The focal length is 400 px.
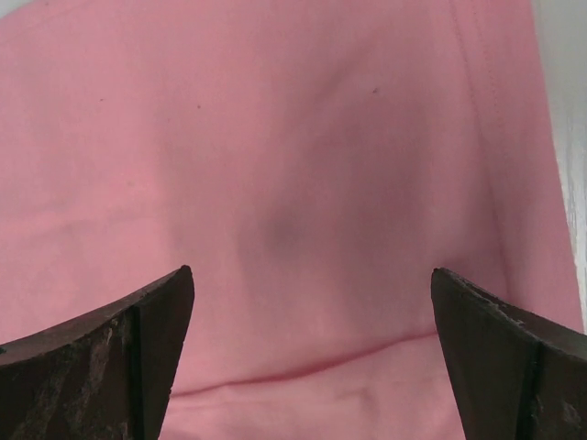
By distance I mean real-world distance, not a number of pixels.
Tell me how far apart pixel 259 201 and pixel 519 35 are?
0.114 metres

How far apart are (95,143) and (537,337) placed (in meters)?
0.201

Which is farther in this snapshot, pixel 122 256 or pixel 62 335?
pixel 122 256

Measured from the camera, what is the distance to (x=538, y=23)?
0.124m

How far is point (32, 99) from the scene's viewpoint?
21.1 cm

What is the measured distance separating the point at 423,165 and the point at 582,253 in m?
0.063

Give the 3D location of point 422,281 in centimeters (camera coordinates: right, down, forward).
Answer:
(5.0, 2.4, 15.1)

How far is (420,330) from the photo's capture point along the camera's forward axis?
155mm

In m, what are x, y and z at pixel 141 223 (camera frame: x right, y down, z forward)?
(-0.073, 0.002, 0.198)

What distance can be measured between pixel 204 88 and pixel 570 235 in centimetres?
15.4

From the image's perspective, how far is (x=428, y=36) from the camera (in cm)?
13.7

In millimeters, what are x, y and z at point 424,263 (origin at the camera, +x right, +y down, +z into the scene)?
(51, 17, 150)

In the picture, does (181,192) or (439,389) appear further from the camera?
(181,192)

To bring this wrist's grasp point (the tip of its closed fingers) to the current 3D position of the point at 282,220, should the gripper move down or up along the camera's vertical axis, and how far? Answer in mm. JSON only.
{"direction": "up", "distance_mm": 21}

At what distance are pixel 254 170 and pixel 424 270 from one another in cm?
8.1

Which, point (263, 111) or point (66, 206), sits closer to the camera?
point (263, 111)

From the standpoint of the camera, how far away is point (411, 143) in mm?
145

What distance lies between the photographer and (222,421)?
19.7cm

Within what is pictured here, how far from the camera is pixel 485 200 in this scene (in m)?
0.138

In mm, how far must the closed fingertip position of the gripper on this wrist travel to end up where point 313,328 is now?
35

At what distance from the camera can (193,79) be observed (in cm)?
17.5

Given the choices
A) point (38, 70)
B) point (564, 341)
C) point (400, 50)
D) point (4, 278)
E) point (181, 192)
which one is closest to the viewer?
point (564, 341)

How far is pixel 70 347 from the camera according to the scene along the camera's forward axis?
0.261ft

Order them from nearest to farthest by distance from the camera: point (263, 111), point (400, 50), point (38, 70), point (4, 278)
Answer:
point (400, 50) < point (263, 111) < point (38, 70) < point (4, 278)

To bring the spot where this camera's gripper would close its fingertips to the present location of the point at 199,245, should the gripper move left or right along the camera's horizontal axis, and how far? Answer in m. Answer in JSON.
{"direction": "left", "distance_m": 0.050}

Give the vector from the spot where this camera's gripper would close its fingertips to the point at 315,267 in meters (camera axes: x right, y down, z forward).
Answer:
(0.003, -0.002, 0.018)
